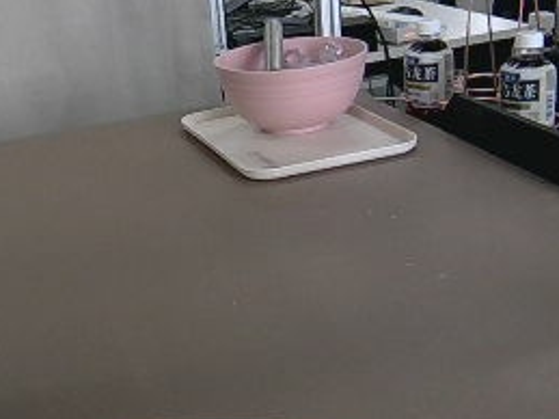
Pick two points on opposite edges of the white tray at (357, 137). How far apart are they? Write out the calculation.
True size ≈ 26.2 cm
Edges: (201, 142), (415, 142)
Size in pixels = 415 − 201 = 214 px
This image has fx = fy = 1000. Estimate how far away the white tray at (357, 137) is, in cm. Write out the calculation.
Depth = focal length × true size ÷ size in pixels = 1000 × 26.2 ÷ 214 = 122.4 cm
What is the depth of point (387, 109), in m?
1.335
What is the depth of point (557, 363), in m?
0.688
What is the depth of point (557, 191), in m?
0.987
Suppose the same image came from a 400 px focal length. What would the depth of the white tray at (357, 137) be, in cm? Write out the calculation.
Depth = focal length × true size ÷ size in pixels = 400 × 26.2 ÷ 214 = 49.0 cm
